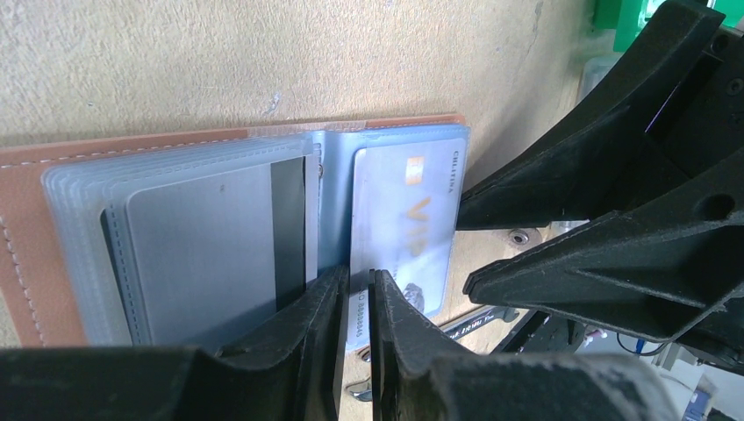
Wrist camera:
**Question:** Ignoring left-right and up-down, how far ahead of the fingers along the gripper's axis is the VIP credit card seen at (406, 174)?
**Answer:** Approximately 0.027 m.

**Question:** In this wrist-cam shot, is the VIP credit card on the left or the right side of the fingers?
**Answer:** Right.

